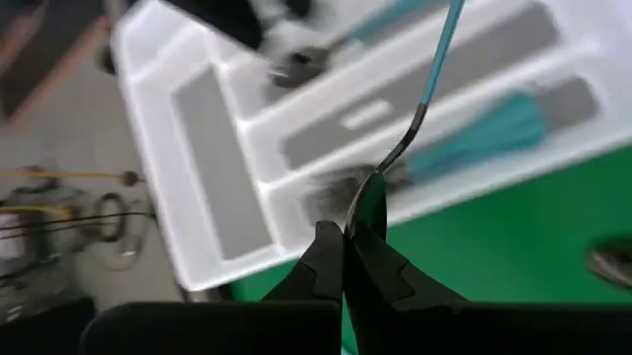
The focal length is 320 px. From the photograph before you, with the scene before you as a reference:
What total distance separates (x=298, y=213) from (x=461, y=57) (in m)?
0.187

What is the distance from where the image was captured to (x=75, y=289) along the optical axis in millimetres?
2144

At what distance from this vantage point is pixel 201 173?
364mm

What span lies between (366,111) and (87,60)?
7.963 ft

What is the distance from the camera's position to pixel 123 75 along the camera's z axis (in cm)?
35.4

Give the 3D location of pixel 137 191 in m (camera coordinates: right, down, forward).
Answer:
(-1.036, 0.063, 1.822)

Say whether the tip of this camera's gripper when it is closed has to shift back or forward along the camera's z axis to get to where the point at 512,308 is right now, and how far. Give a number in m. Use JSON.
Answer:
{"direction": "back", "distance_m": 0.075}

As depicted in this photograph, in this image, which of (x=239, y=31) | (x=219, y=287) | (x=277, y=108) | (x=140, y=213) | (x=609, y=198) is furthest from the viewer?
(x=140, y=213)

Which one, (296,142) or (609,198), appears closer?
(609,198)

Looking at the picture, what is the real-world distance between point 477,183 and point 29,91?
3.226 meters

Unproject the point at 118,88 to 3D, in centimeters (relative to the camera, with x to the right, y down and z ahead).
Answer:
(-119.0, -55.3, 189.1)

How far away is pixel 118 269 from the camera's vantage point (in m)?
1.920

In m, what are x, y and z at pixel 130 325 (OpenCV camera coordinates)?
(-0.021, 0.016, 0.035)

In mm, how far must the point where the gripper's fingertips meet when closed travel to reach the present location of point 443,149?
163

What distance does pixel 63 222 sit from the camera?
2.174 metres

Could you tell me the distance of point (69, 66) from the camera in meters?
2.123

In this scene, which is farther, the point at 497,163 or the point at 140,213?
the point at 140,213

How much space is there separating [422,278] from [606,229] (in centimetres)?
22.0

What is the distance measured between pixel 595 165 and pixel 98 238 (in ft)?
7.961

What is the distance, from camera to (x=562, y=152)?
0.589ft

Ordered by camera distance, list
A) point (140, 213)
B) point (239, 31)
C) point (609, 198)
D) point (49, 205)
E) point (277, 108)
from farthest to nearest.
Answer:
point (49, 205), point (140, 213), point (277, 108), point (609, 198), point (239, 31)

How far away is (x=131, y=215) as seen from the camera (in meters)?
1.846

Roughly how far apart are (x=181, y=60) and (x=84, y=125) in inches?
87.48

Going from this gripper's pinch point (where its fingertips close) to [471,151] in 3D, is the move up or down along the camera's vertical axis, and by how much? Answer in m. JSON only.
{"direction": "up", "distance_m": 0.041}

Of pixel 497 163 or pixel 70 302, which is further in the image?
pixel 70 302

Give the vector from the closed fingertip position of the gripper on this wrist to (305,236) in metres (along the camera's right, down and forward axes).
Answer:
(-0.022, 0.030, 0.176)

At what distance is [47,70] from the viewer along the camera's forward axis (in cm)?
225.0
